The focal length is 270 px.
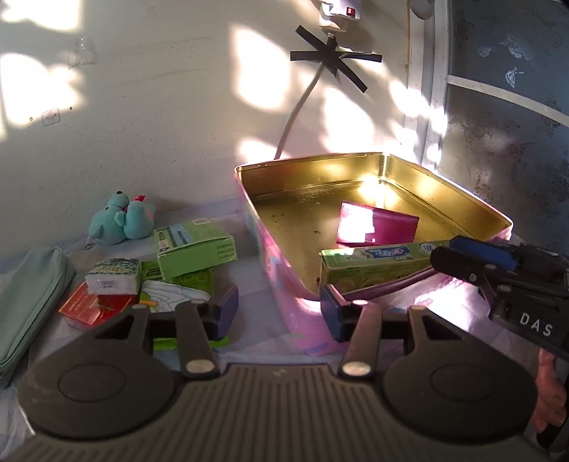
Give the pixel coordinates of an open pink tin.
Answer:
(281, 284)

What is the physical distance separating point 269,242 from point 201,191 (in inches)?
10.69

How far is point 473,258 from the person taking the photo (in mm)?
138

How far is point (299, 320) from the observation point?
19.6 cm

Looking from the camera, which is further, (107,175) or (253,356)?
(107,175)

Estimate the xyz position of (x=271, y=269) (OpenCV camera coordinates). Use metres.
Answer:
(-0.007, 0.037, 0.252)

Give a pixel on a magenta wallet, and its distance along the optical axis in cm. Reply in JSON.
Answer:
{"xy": [388, 229], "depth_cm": 30.3}

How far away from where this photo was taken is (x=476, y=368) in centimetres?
4.8

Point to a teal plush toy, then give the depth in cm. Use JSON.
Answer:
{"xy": [121, 219], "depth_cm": 33.2}

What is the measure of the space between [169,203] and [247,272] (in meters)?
0.234

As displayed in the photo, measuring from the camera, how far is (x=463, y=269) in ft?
0.472

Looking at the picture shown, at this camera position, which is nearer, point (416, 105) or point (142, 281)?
point (142, 281)

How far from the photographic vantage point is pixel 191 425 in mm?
39

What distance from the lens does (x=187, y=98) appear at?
0.371 meters

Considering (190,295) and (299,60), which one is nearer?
(190,295)

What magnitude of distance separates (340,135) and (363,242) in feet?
1.024

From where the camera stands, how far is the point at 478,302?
23.7 cm

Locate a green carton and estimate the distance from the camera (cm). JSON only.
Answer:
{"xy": [194, 249], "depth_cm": 24.9}

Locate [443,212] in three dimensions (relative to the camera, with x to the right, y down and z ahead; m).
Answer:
(0.275, -0.030, 0.383)

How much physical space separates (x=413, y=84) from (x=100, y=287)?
735mm

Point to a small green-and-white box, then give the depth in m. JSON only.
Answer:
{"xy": [114, 275], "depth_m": 0.222}

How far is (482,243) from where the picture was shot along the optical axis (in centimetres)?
16.4

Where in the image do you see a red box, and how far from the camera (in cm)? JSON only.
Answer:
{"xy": [89, 307], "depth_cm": 21.7}
